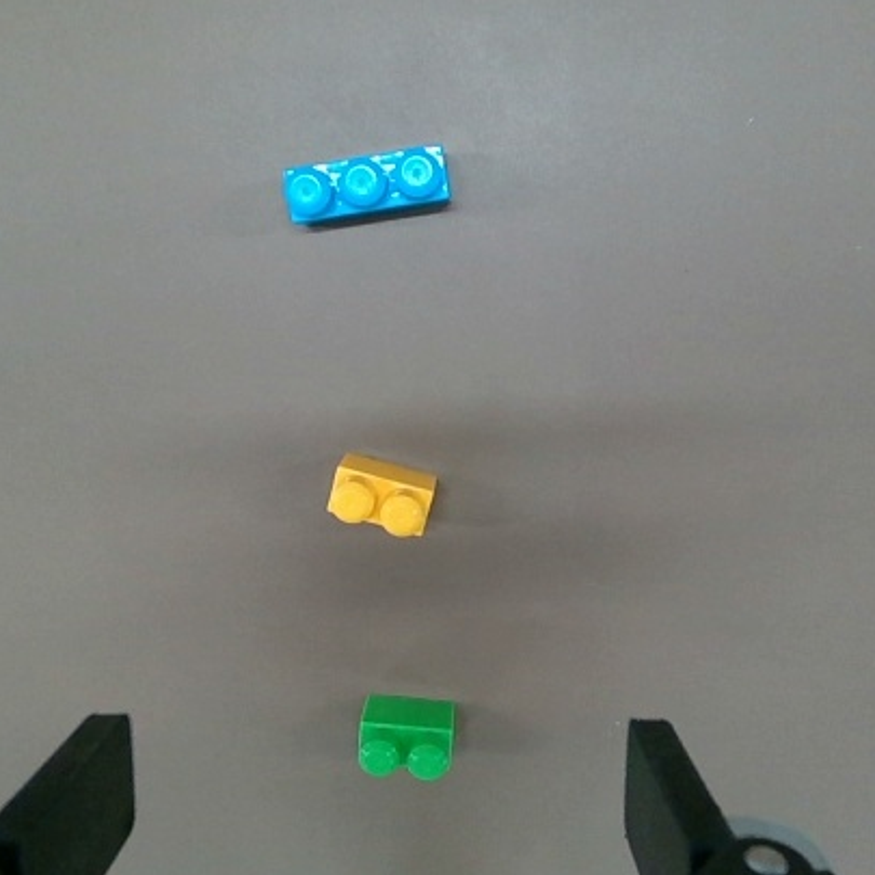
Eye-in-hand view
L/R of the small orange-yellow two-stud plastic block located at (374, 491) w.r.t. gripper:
Left
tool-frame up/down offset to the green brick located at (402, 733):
181 millimeters down
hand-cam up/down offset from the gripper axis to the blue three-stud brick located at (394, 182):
169 millimeters up
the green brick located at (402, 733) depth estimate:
558 millimeters
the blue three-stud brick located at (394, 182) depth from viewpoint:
475 millimeters
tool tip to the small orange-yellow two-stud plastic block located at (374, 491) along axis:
354 millimeters
